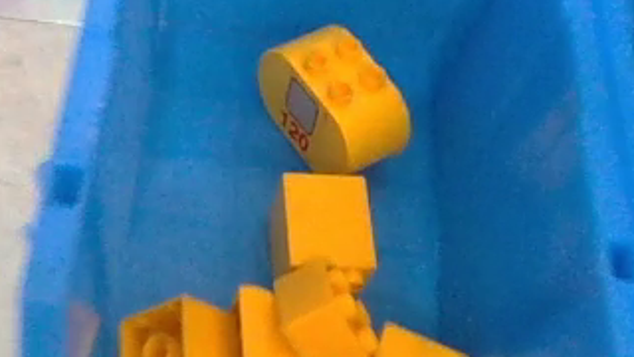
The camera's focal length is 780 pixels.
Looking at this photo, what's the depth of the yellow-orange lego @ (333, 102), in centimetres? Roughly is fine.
About 30 centimetres.
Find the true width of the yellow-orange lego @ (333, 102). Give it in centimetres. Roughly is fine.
About 5 centimetres.
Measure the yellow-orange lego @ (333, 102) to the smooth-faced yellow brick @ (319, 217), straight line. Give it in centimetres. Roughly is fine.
About 5 centimetres.
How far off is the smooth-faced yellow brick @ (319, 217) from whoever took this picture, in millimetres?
About 283 millimetres.
